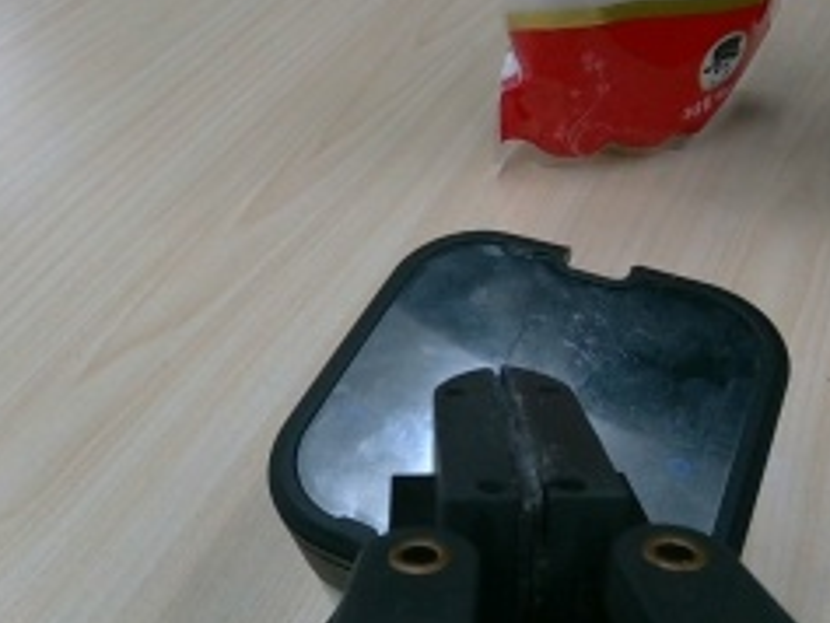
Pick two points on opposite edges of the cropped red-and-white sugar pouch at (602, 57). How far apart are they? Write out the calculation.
Real span ≈ 9.1 cm
Endpoints: (509, 57), (751, 57)
Apparent span = 751 - 509 = 242 px
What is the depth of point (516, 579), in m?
0.080
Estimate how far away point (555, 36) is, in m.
0.256
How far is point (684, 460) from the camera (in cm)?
10.9
